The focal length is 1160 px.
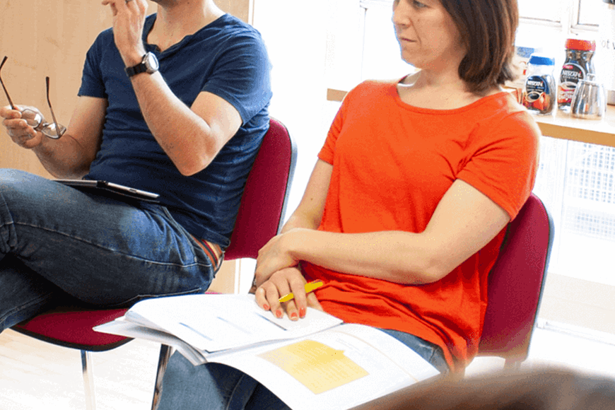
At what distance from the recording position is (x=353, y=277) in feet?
6.36

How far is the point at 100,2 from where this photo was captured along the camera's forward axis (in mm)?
3654

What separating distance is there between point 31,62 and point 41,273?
75.4 inches

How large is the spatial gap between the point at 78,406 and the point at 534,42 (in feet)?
5.80

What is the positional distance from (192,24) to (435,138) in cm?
69

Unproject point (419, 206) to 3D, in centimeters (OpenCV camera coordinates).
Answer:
(18, 0, 192)

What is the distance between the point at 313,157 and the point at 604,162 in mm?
898

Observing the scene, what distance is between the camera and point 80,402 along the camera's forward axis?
2884 mm

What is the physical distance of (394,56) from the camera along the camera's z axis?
3.73 m

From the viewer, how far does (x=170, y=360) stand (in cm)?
182

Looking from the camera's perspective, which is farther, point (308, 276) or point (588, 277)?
point (588, 277)

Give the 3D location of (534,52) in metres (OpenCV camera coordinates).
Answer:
(0.61, -0.41, 3.13)

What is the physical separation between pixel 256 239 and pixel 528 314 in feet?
2.08

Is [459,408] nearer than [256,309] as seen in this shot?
Yes

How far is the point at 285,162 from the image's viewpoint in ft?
7.40

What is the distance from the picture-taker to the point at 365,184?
1975 mm

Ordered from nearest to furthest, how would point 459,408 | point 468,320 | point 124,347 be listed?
point 459,408 → point 468,320 → point 124,347

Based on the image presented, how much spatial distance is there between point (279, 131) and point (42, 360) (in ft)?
4.08

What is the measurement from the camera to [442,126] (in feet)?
6.31

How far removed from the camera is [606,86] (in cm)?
294

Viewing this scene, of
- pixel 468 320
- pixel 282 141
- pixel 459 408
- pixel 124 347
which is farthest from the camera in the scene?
pixel 124 347

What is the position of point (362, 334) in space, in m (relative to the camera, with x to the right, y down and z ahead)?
(0.08, 0.20, 1.79)
